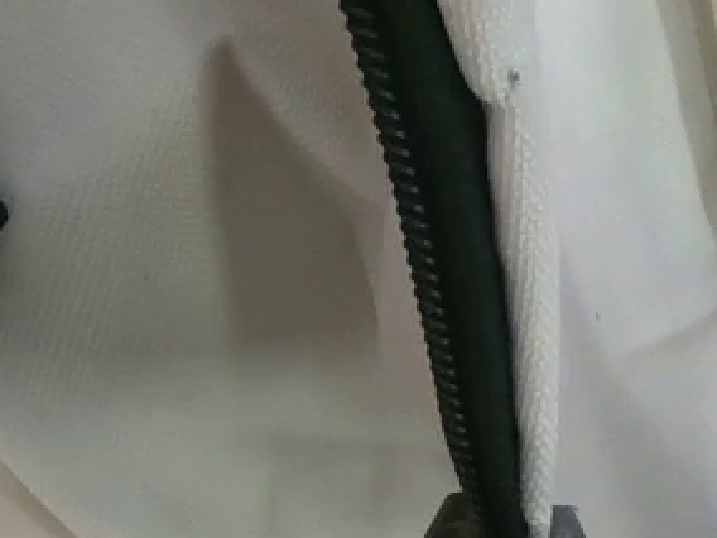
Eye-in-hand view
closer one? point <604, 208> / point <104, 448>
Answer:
point <104, 448>
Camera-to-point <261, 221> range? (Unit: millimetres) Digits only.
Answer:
184
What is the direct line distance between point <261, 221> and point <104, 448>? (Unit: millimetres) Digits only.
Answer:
44
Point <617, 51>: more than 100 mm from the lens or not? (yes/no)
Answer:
yes
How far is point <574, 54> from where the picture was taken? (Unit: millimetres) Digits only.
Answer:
226
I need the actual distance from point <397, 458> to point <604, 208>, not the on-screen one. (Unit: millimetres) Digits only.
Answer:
75
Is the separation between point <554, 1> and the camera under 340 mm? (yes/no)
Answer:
yes
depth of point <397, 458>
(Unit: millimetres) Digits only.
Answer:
198
